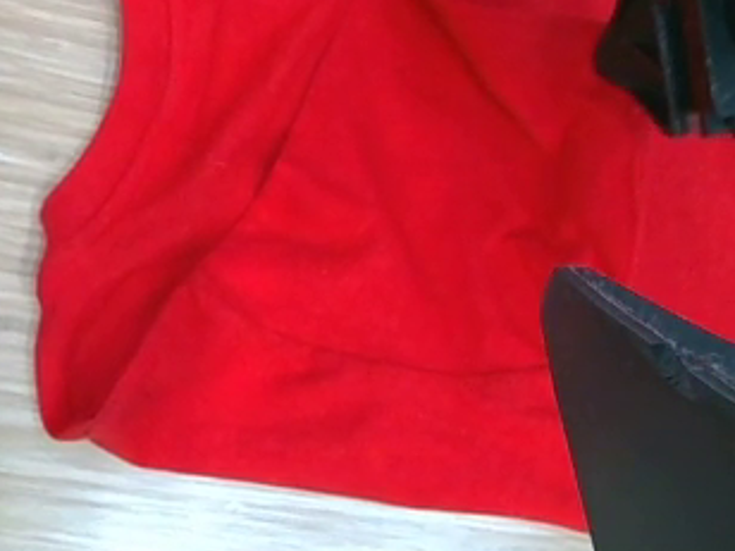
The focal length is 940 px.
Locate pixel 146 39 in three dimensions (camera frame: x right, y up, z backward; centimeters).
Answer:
(-9.1, 9.7, -37.3)

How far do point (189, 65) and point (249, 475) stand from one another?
16.7 cm

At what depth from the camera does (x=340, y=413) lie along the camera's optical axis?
15.24 inches

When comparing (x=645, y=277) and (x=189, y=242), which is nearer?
(x=189, y=242)

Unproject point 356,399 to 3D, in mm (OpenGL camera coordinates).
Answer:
(-5, -49, -390)

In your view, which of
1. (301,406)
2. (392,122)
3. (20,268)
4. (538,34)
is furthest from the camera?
(538,34)

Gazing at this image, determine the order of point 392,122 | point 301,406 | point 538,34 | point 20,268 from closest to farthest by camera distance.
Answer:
point 20,268 → point 301,406 → point 392,122 → point 538,34

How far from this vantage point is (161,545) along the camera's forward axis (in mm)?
364

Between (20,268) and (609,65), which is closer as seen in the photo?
(20,268)

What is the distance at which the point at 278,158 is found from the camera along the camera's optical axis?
0.39m

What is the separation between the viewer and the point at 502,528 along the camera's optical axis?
16.16 inches

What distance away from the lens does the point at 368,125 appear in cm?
40.5

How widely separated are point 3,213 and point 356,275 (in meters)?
0.14

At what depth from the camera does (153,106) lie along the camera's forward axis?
1.222 ft

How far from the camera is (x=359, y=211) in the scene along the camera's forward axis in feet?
1.31

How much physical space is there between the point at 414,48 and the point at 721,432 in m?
0.34

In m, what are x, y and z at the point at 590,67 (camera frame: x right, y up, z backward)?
(0.105, 0.099, -0.445)

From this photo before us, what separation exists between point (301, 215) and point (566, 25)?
0.16m

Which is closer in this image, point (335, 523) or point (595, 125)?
point (335, 523)

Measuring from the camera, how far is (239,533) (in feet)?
1.23

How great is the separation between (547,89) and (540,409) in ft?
0.47

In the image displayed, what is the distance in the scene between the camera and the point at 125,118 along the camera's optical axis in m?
0.37

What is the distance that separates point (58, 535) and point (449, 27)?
0.882 feet
